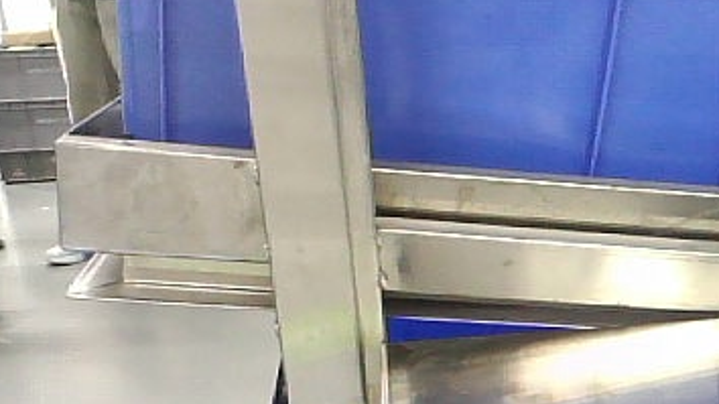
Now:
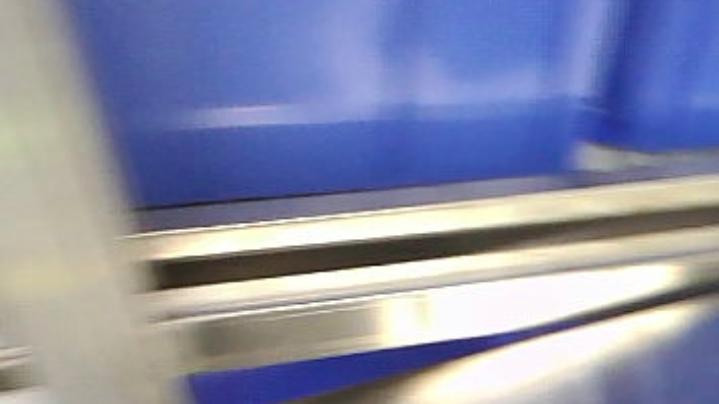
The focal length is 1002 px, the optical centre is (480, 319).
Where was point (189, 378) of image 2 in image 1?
[385, 297]
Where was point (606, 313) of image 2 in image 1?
out of view
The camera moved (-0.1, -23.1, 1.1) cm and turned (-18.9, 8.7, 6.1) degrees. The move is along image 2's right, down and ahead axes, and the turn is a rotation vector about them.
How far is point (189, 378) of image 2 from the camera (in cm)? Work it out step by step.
In image 1: (385, 297)
Lens distortion: small
With the camera's turn undone = (385, 297) rotated by (18.9, -8.7, -6.1) degrees = (195, -34)
Disparity in y = -34 - 378 = -412 px
Pixels from centre = -34 - 319 = -353 px
Depth = (focal length * move down - pixels from centre * move ahead) / disparity = (1002 * (-23.1) - (-353) * 1.1) / (-412) = (-23146.2 - (-388.3)) / (-412) = -22757.9 / (-412) = 55.2 cm
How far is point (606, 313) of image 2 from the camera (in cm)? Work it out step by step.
In image 1: out of view, so can't triangulate
Depth by eye ≈ 62.5 cm
